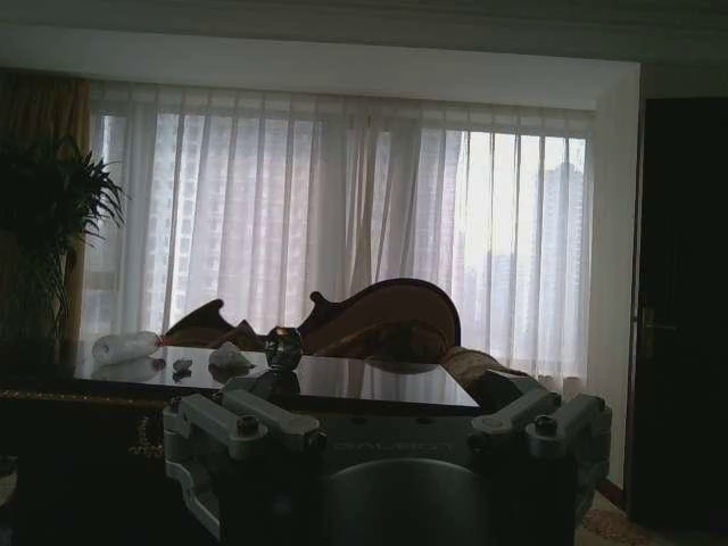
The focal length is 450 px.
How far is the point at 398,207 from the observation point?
10.240 ft

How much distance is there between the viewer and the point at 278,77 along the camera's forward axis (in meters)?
2.772

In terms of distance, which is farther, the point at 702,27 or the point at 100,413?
the point at 702,27

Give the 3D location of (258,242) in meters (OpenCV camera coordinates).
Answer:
(-0.695, -0.219, 3.095)

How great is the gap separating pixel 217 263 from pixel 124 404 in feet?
7.762

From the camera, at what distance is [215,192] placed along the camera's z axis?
3.103m

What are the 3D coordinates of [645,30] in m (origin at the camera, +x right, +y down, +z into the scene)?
(1.434, -1.221, 2.205)

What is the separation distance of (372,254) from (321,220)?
427 millimetres

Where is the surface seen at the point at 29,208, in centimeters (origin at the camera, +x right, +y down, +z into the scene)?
(-171.3, -34.0, 228.8)

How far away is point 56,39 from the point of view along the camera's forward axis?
2.387 metres

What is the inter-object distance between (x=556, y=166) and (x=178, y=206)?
267.6cm

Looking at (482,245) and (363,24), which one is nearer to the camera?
(363,24)

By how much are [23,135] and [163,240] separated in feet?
3.596

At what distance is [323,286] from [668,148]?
82.24 inches

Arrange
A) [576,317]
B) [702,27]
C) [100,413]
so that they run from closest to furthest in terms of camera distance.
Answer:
[100,413] → [702,27] → [576,317]

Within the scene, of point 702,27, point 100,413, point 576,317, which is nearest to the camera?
point 100,413

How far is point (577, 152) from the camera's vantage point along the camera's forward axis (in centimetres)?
312.9

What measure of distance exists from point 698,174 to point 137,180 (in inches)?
130.74

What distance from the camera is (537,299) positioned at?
3.058 metres

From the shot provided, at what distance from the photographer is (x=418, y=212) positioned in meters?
3.123

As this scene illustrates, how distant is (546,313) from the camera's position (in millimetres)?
3091

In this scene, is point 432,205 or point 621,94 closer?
point 621,94

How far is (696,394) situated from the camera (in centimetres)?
200.0
